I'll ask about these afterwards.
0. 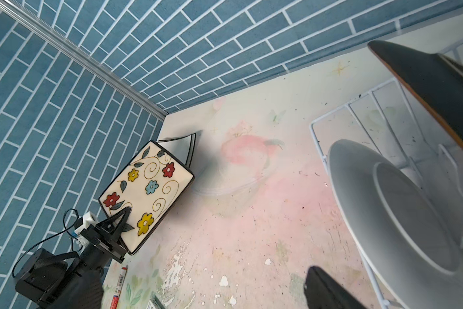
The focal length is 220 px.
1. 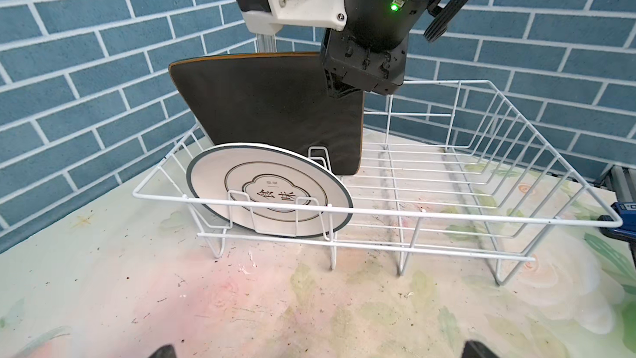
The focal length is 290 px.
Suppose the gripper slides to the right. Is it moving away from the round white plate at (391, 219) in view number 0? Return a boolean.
False
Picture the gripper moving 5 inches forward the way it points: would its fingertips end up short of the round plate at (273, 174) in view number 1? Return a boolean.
True
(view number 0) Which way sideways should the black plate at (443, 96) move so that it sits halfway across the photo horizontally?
left
